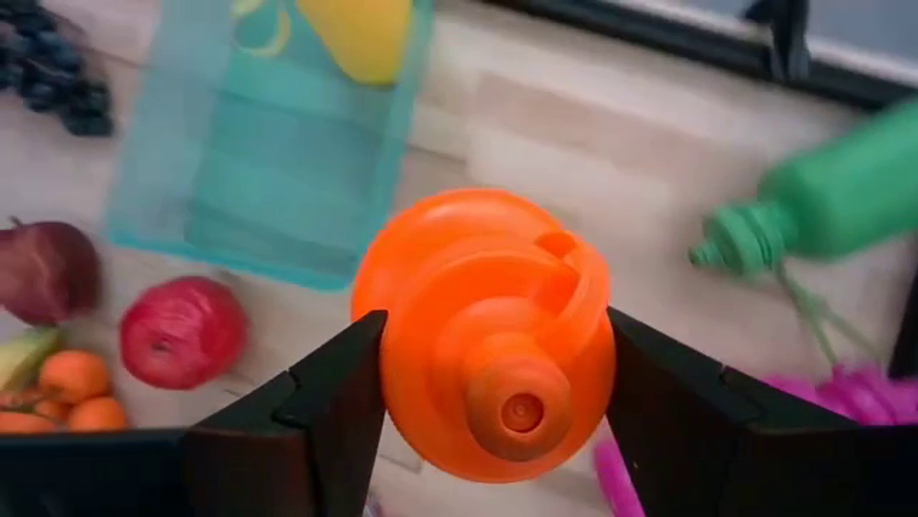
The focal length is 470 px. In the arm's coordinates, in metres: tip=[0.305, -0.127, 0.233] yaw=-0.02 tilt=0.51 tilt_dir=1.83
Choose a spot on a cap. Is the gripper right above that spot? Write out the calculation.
Cap: at (405, 326)
Where the gripper would land: (501, 338)
Gap right in the picture ~ -0.017 m
Gap up in the picture ~ 0.003 m
Picture right, in the arm's axes = (cos(yaw), sin(yaw)) = (cos(-0.02), sin(-0.02)) = (1.000, -0.020)
Picture up, in the arm's axes = (-sin(yaw), cos(yaw)) = (0.020, 1.000)
Move = gap right * picture right + gap up * picture up = -0.017 * (1.000, -0.020) + 0.003 * (0.020, 1.000) = (-0.017, 0.003) m
Goal = tip + move = (0.305, -0.127) + (-0.017, 0.003) = (0.288, -0.124) m
Distance to move = sqrt((-0.017)**2 + 0.003**2) = 0.017 m
Lined up (within 0.02 m)? 0.017 < 0.02, so yes
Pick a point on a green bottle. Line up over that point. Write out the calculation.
Green bottle: at (825, 194)
Where the gripper would land: (501, 338)
Gap right in the picture ~ 0.181 m
Gap up in the picture ~ 0.078 m
Picture right, in the arm's axes = (cos(yaw), sin(yaw)) = (cos(-0.02), sin(-0.02)) = (1.000, -0.020)
Picture up, in the arm's axes = (-sin(yaw), cos(yaw)) = (0.020, 1.000)
Move = gap right * picture right + gap up * picture up = 0.181 * (1.000, -0.020) + 0.078 * (0.020, 1.000) = (0.183, 0.074) m
Goal = tip + move = (0.305, -0.127) + (0.183, 0.074) = (0.488, -0.053) m
Distance to move = sqrt(0.183**2 + 0.074**2) = 0.197 m
Lined up before moving (within 0.02 m)? 0.197 >= 0.02, so no
